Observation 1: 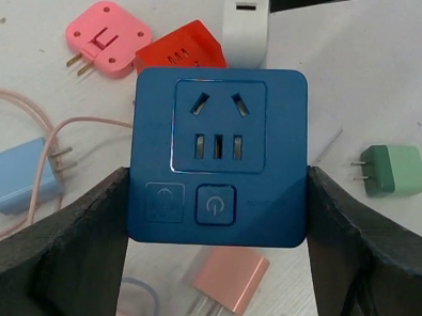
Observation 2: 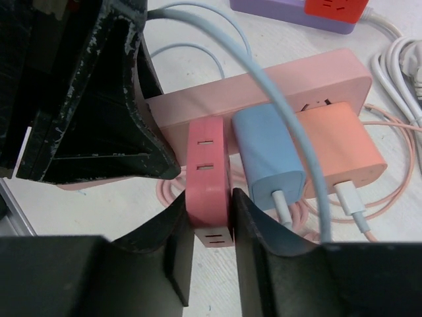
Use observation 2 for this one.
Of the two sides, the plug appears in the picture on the right.
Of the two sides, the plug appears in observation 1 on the left.
